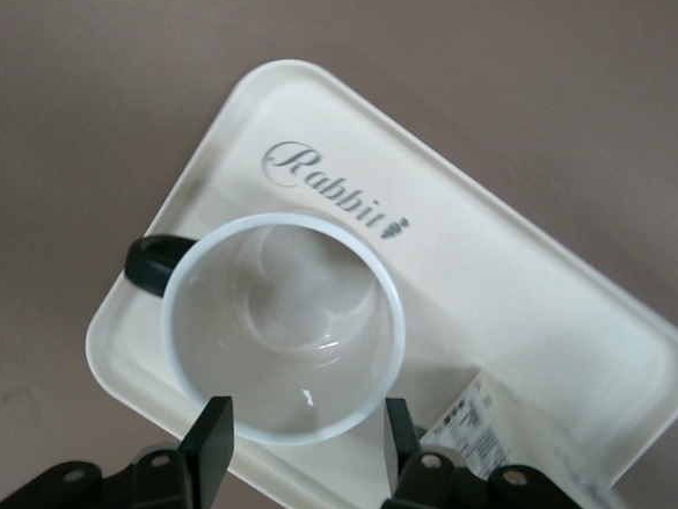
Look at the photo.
Prompt: Is point 44,441 at a shallower depth than point 205,295? True or false?
Response: False

Prompt: Give me the range from the camera to point 349,21. I need it in centimeters.
Response: 23.8 cm

Prompt: Tell me how far it is between point 476,40 and point 349,21. I need it in centimeters.
Response: 6.8 cm

Prompt: Nearer to camera: point 369,459, or point 321,400?
Response: Point 321,400

